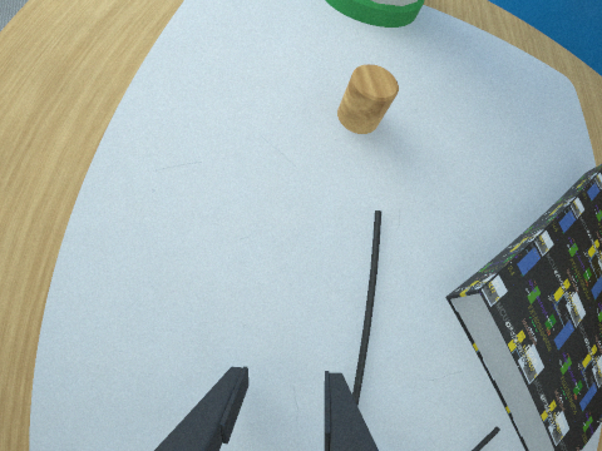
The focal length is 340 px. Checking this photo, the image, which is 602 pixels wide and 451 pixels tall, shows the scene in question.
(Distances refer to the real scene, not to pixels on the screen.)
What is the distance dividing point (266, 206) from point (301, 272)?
0.127 feet

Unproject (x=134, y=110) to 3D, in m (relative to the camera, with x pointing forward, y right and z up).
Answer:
(0.182, -0.101, 0.069)

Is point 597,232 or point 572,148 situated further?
point 572,148

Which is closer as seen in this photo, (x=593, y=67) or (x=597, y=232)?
(x=597, y=232)

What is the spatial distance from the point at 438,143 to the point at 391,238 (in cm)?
7.6

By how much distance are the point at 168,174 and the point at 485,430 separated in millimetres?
232

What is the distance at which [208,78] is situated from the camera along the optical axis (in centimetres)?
19.5

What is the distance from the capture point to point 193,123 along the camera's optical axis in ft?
0.605

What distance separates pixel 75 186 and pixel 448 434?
0.818ft

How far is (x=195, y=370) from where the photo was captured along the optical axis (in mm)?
147

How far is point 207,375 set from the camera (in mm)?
147

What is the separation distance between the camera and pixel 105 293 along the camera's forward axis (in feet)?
0.494

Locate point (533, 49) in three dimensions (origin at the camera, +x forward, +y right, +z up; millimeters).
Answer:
(269, 244, 190)

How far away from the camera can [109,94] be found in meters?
0.183

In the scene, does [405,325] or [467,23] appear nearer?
[405,325]

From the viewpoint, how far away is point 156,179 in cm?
17.2

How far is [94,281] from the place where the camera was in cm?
15.1
